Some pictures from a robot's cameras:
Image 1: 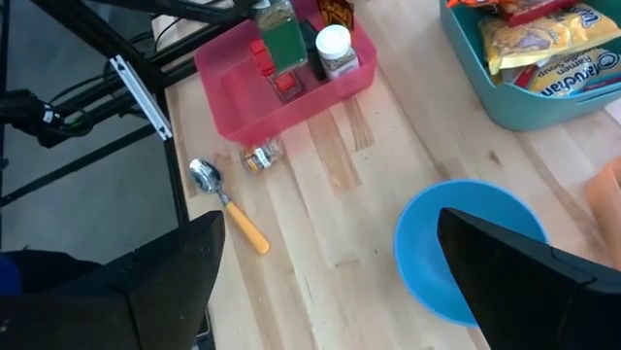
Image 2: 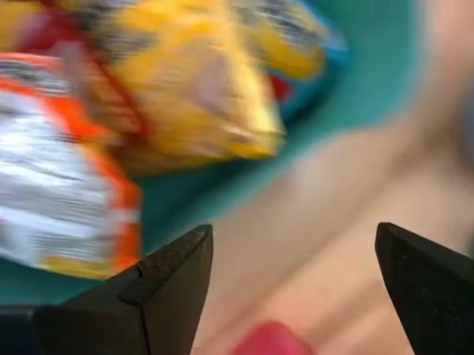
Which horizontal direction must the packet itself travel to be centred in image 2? right
